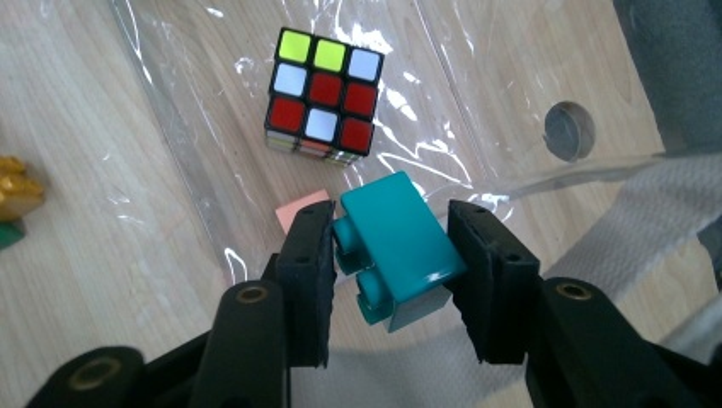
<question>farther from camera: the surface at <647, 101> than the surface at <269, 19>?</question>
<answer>Yes.</answer>
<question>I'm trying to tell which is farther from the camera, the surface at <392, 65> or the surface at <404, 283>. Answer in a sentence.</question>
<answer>Measured from the camera, the farther of the surface at <392, 65> and the surface at <404, 283> is the surface at <392, 65>.</answer>
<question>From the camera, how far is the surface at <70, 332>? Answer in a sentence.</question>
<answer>The distance from the camera to the surface at <70, 332> is 21.4 cm.</answer>
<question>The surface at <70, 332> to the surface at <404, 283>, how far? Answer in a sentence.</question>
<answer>The direct distance between the surface at <70, 332> and the surface at <404, 283> works out to 22.7 cm.</answer>
